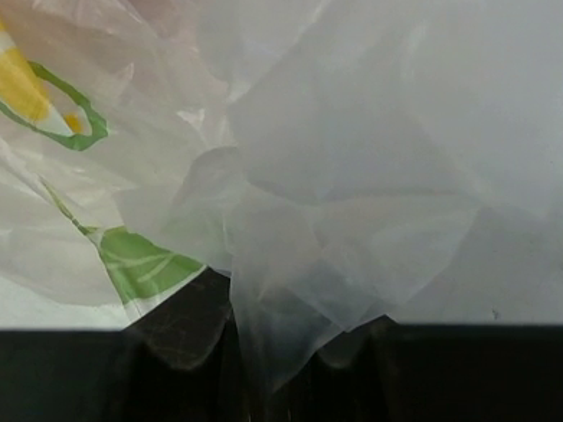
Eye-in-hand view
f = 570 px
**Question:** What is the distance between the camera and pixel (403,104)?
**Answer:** 0.15 m

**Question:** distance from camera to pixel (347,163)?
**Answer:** 0.15 m

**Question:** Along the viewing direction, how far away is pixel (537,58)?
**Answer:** 0.14 m

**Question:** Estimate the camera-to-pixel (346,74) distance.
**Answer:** 0.15 m

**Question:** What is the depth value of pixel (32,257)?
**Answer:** 0.17 m

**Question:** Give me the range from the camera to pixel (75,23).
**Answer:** 0.16 m

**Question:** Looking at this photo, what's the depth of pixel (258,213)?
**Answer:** 0.14 m

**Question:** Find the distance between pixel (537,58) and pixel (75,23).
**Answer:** 0.13 m

